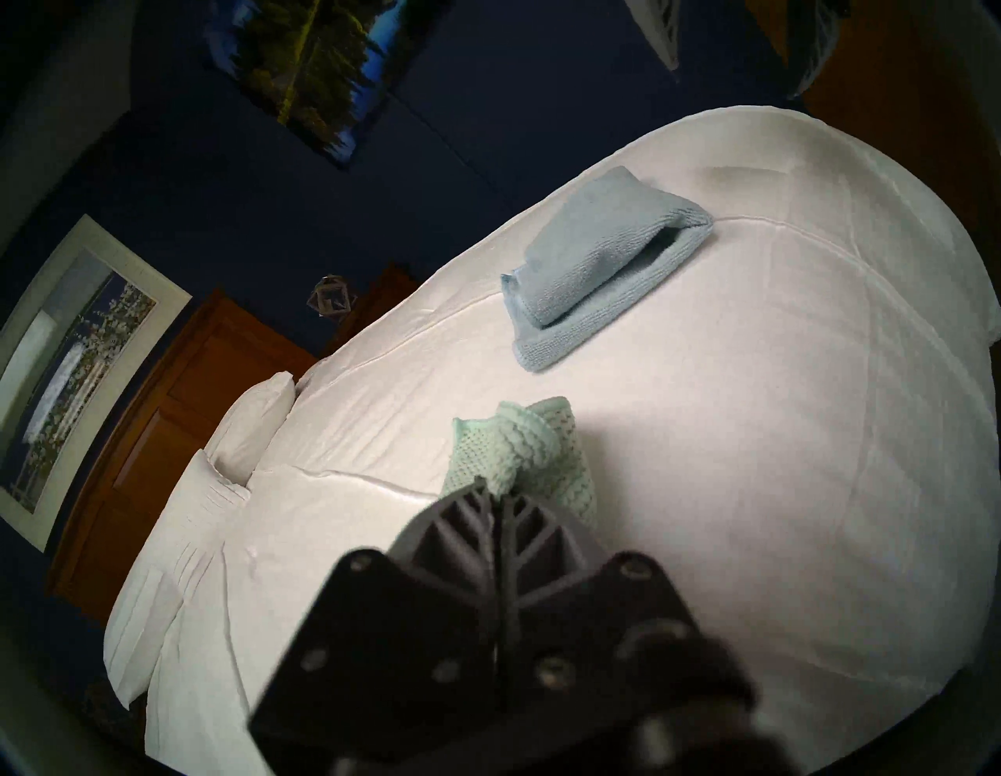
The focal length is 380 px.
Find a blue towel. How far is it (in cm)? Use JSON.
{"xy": [620, 235], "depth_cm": 21.8}
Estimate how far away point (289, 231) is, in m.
1.90
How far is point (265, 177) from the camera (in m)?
1.64
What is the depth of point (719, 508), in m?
0.14
